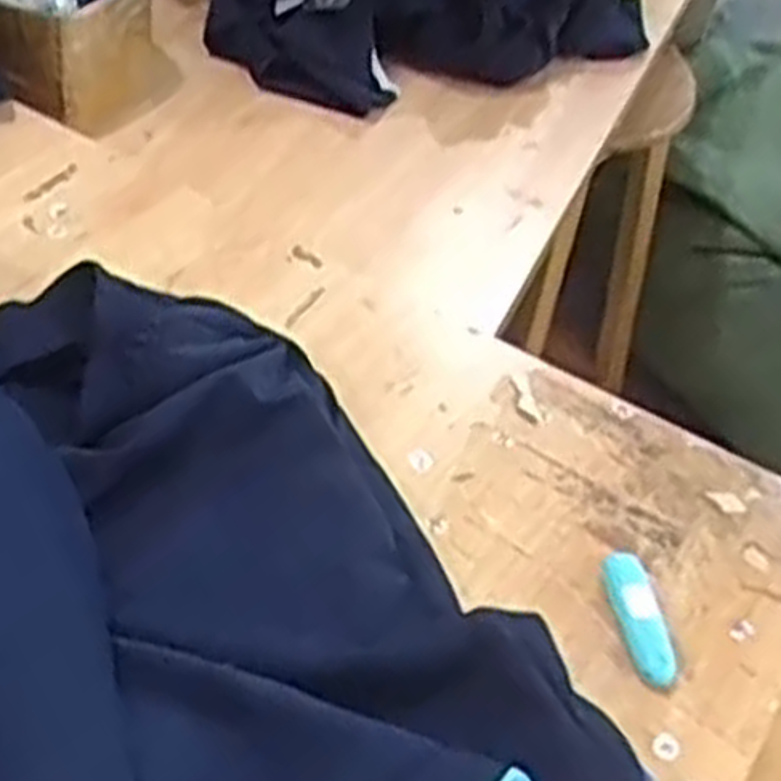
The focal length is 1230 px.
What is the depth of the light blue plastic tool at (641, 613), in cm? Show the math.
Edge pixels: (615, 551), (667, 691)
Real size across the view ≈ 7.0 cm
Apparent size = √((667 - 615)² + (691 - 551)²) = 149 px
Depth = focal length · real size / apparent size = 1230 · 7.0 / 149 = 57.8 cm
